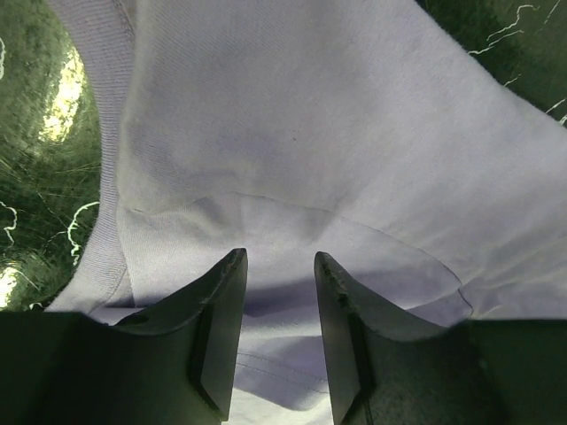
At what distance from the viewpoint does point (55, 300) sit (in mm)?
161

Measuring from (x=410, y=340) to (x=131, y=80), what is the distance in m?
0.110

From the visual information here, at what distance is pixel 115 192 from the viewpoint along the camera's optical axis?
0.131 m

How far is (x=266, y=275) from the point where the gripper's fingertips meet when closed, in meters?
0.030

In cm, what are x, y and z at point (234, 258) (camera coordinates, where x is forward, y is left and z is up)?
(13.1, 1.9, -1.6)

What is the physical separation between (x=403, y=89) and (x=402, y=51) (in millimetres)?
14

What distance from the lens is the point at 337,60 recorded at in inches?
4.57

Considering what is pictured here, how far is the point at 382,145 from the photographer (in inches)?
5.45

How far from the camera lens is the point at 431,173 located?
0.151 meters

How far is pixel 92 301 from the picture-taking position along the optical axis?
6.49 inches

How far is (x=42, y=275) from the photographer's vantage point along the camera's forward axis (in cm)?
15.4

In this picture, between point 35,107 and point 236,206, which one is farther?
point 236,206

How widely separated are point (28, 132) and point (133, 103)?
1.47 inches

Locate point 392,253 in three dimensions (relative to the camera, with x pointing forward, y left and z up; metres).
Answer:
(0.184, -0.057, -0.020)

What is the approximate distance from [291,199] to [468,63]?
8.3 cm

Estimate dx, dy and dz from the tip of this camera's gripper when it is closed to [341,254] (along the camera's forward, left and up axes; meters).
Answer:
(0.026, -0.031, 0.000)

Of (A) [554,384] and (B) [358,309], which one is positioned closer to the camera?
(A) [554,384]

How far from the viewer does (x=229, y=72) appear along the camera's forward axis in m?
0.112

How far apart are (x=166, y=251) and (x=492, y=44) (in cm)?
15.3

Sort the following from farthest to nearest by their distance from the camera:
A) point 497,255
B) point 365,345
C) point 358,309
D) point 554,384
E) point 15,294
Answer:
point 497,255 → point 15,294 → point 358,309 → point 365,345 → point 554,384

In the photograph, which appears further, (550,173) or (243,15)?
(550,173)

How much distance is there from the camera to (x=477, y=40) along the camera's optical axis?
0.122 meters

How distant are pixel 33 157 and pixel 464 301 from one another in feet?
0.785

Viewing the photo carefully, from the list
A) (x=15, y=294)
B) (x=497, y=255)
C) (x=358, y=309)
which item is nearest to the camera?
(x=358, y=309)

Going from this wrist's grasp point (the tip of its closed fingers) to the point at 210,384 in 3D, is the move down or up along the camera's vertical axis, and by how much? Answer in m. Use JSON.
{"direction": "down", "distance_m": 0.021}

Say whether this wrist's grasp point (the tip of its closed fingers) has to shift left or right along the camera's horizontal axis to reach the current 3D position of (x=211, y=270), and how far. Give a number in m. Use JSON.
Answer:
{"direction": "left", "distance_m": 0.023}

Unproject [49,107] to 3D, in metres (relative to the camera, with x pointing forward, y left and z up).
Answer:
(0.111, 0.077, 0.035)
